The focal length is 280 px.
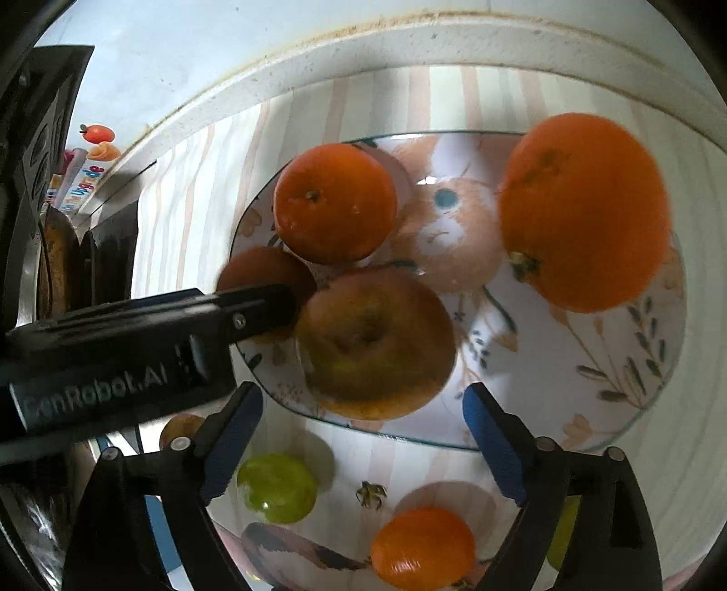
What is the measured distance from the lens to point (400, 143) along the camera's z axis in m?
0.130

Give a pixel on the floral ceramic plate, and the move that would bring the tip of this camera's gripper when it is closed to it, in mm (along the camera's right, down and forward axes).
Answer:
(568, 386), offset (107, 4, -15)

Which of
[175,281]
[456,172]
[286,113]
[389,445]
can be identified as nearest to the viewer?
[456,172]

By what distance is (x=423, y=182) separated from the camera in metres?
0.141

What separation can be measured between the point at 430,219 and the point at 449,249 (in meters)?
0.019

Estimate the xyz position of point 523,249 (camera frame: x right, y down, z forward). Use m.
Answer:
(0.054, -0.020, 0.080)

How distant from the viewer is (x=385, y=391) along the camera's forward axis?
3.85 inches

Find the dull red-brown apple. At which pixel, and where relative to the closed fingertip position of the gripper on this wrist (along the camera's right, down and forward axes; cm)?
(375, 343), offset (0.4, -2.4, -3.1)

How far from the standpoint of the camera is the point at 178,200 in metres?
0.244

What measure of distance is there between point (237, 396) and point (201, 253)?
0.599 feet

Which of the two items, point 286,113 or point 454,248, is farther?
point 286,113

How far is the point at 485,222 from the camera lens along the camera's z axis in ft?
0.433

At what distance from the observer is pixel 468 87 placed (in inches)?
5.38

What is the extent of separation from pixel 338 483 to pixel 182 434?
0.131m

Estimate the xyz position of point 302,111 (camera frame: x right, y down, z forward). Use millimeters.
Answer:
(-48, -161, 184)

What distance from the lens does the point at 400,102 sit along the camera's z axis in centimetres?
15.5

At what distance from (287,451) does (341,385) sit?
13.0 cm

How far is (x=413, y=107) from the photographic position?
0.152m

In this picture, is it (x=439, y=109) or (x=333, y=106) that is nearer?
(x=439, y=109)
